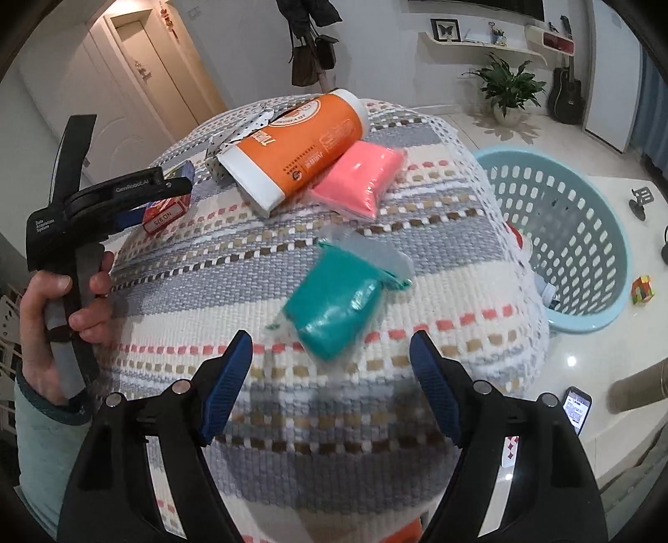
The card box located at (165, 209) and pixel (502, 139) differ in depth, and the closer of them is the card box located at (165, 209).
The teal packet located at (337, 297) sits 11 cm from the camera.
From where the picture was taken, pixel (384, 302) is about 14 cm away.
The estimated distance from the card box located at (165, 209) to pixel (502, 139) is 178 cm.
The direct distance between pixel (145, 130) and the orange cup located at (299, 142) works out to 230 cm.
